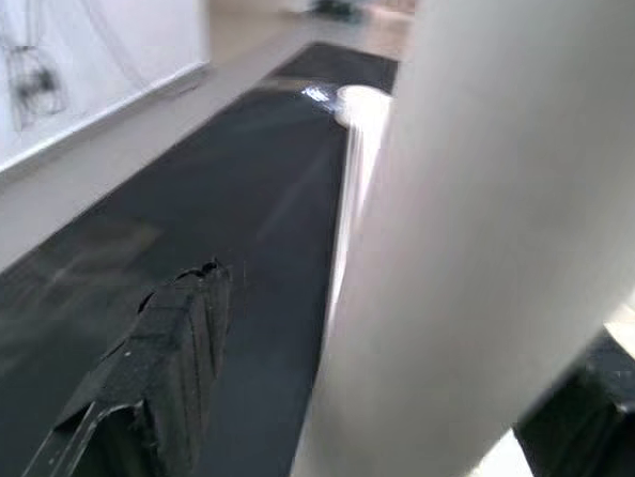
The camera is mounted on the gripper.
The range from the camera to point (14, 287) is 302 millimetres.
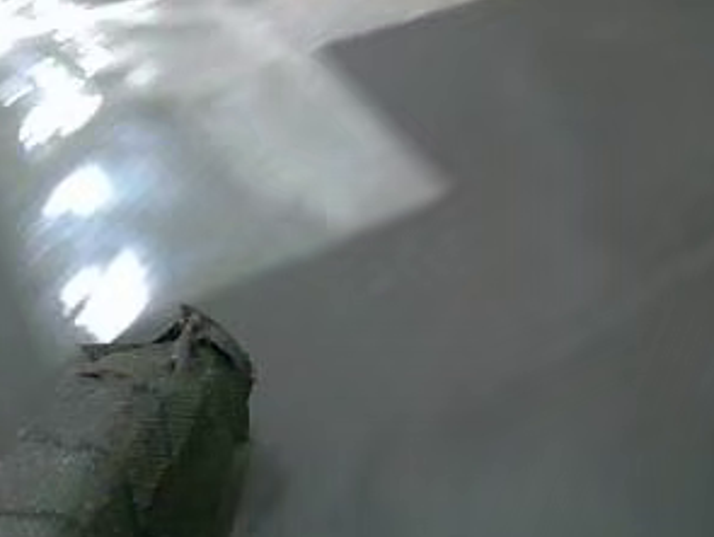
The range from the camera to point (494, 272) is 139 millimetres.
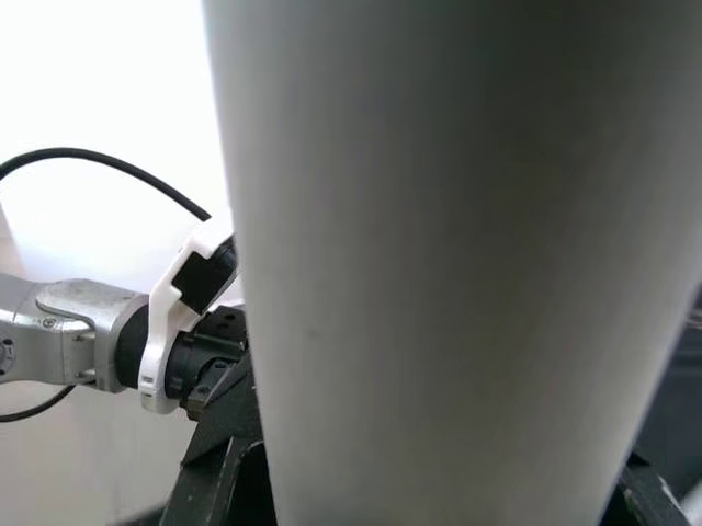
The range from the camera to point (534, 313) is 44 millimetres.
